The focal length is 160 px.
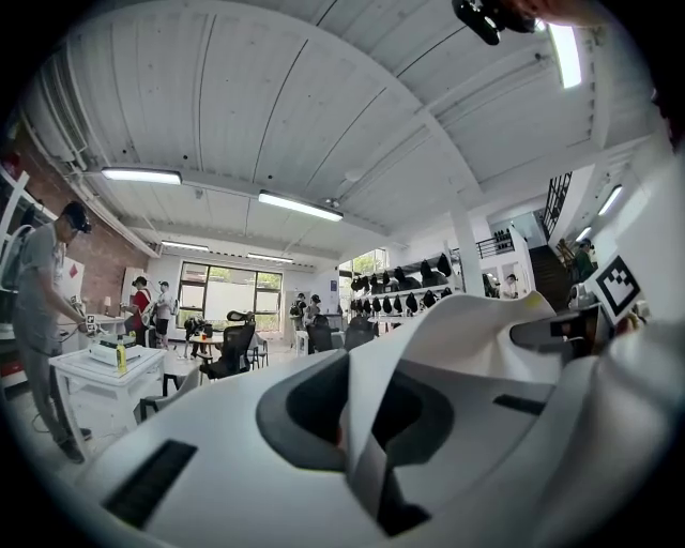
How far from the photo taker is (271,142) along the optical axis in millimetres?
1359

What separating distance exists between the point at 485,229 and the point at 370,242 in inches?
225.61

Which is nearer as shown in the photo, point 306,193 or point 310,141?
point 310,141

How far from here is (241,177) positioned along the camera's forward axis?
174.4cm

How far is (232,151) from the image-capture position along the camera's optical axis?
4.440 ft

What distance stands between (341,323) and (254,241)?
4.105 m

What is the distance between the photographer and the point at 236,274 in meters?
4.184

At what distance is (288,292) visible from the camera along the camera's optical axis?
4.700 m

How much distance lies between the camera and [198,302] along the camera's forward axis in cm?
358.5

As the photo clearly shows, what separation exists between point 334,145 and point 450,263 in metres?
1.879

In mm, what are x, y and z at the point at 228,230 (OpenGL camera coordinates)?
(-2579, 917, -3062)

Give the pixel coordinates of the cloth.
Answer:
(369, 429)

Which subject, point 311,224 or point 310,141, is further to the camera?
point 311,224

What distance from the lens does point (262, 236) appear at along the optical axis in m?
3.464

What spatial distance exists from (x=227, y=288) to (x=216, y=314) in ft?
2.561

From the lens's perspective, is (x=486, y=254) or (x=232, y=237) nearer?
(x=232, y=237)

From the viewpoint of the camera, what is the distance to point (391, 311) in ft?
8.451

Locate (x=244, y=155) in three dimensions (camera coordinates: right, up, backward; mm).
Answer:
(-1164, 1349, -1449)
